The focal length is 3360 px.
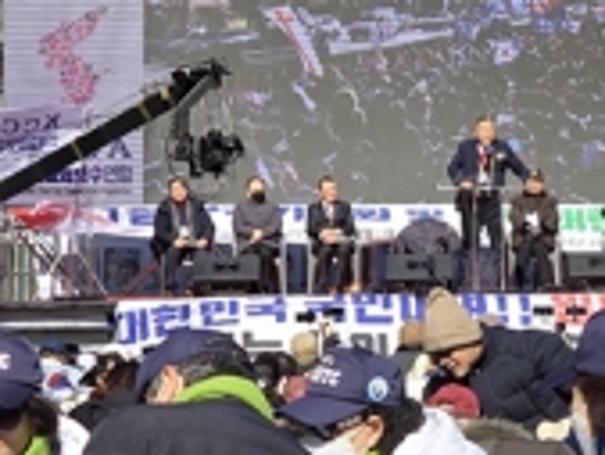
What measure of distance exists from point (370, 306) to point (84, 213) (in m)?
11.9

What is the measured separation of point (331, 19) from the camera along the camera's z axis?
43069mm

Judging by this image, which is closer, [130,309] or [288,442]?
[288,442]

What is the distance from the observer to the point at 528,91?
42.5 m

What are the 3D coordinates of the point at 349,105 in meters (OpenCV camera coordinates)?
(0.59, -1.54, 42.68)

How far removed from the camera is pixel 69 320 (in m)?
28.6

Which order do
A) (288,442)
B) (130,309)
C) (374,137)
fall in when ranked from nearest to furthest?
(288,442) < (130,309) < (374,137)

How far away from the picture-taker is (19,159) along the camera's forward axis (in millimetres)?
37166

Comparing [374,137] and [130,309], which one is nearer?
[130,309]

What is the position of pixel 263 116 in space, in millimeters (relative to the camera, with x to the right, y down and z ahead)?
(-495, -1403, 42667)

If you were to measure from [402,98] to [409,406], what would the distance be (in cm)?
3500

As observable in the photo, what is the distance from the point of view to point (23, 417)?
8108 millimetres

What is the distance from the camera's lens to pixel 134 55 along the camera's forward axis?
43958mm

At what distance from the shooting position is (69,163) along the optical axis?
37533mm

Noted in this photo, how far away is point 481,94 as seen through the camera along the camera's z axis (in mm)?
42608

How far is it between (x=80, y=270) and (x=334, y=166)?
374 cm

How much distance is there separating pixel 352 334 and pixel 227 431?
22710 mm

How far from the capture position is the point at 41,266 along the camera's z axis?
4071 cm

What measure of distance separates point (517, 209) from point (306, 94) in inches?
364

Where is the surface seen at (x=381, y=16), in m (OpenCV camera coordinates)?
(1.00, -2.70, 42.99)

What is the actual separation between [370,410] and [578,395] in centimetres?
59

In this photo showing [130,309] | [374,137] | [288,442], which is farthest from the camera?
[374,137]
